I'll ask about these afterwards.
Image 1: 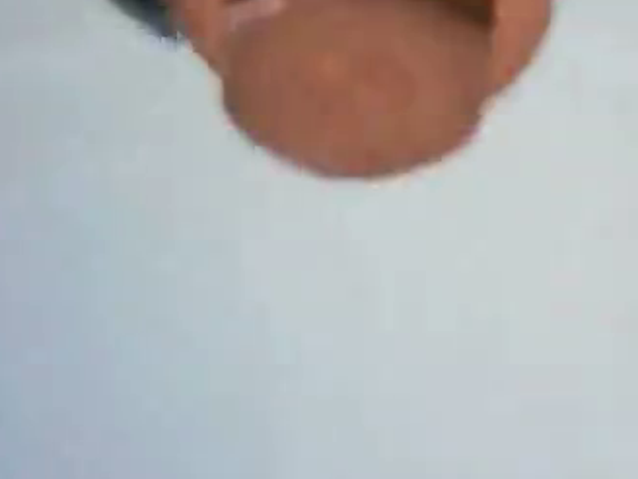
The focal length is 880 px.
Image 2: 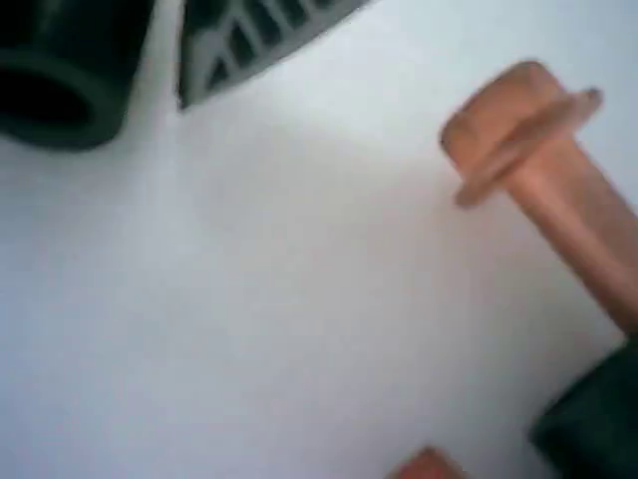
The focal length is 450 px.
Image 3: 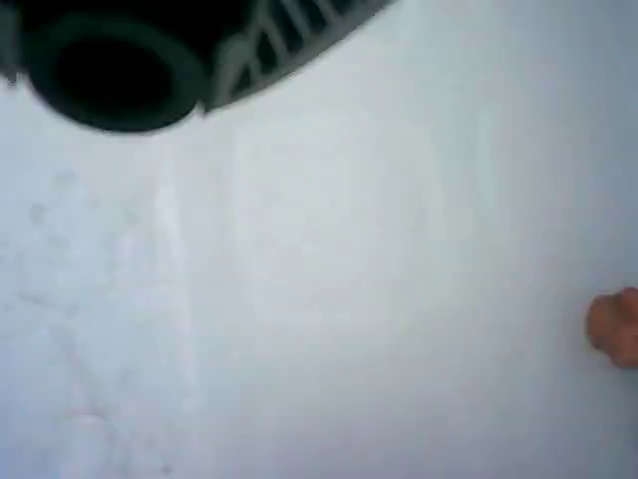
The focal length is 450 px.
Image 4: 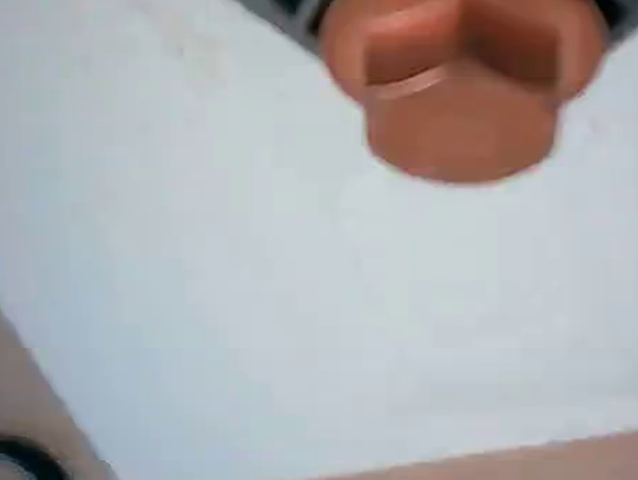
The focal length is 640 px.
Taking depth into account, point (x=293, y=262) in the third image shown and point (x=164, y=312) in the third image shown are eight centimetres apart.
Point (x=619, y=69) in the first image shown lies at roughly twenty-four centimetres from the camera.
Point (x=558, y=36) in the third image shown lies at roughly twenty-five centimetres from the camera.
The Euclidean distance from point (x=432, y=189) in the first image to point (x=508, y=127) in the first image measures three centimetres.
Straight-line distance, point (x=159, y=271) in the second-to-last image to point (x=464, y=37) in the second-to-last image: twenty-one centimetres.
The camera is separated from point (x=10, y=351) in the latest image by twenty-two centimetres.
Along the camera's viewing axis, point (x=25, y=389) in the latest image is twenty-two centimetres out.
